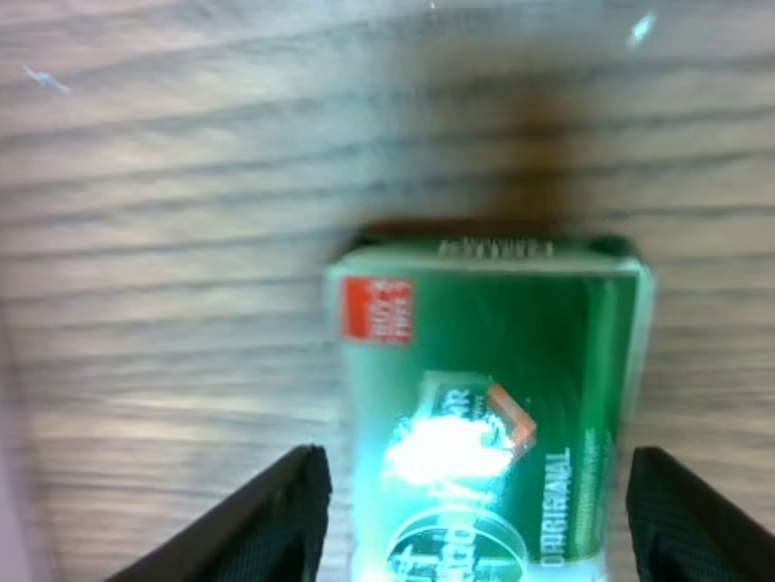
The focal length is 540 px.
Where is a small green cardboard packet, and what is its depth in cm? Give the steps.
Pixel: (492, 324)
Endpoints: (353, 411), (620, 409)
Apparent size = √((620 − 353)² + (411 − 409)²) = 267 px
True size ≈ 4.7 cm
Depth = focal length × true size / apparent size = 540 × 4.7 / 267 = 9.5 cm
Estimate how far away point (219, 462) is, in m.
0.135
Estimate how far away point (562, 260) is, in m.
0.093
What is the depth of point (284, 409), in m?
0.129
